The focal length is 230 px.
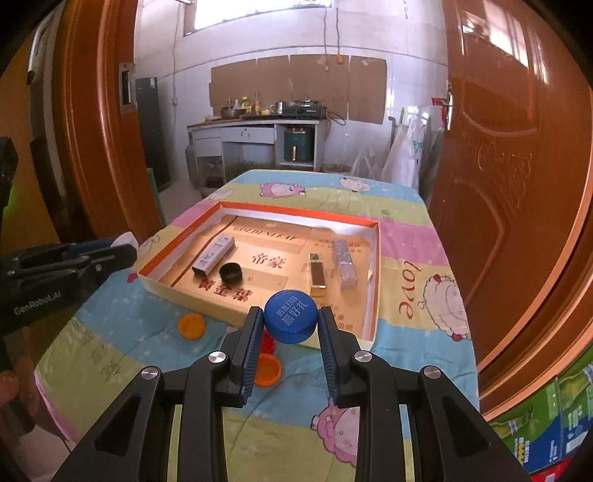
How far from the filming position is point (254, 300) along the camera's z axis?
0.266 metres

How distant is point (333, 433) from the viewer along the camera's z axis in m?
0.144

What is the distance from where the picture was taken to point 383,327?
23.1 cm

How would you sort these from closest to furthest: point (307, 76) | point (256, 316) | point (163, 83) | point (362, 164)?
point (256, 316) → point (362, 164) → point (307, 76) → point (163, 83)

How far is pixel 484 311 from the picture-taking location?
1.484ft

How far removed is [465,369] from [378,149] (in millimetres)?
2086

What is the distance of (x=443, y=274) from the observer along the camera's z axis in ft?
0.980

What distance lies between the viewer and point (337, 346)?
8.5cm

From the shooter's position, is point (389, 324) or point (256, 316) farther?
point (389, 324)

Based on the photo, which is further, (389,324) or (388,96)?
(388,96)

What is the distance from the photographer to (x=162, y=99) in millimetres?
2045

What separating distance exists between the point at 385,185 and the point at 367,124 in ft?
5.098

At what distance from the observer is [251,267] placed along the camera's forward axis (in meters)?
0.310

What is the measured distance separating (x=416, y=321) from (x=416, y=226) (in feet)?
0.811

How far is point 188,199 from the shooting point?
2.161 meters

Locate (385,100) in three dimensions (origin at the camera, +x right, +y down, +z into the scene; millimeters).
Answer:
(828, -1371, 1583)

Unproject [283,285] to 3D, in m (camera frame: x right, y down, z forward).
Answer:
(-0.011, 0.039, 0.284)

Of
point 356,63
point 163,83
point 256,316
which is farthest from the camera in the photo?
point 163,83

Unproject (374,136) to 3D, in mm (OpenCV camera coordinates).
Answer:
(746, -1062, 1793)

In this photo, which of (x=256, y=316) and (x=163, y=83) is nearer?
(x=256, y=316)

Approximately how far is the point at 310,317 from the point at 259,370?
0.111 metres

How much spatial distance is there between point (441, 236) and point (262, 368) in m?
0.954

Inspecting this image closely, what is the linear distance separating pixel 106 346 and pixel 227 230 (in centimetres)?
27.4
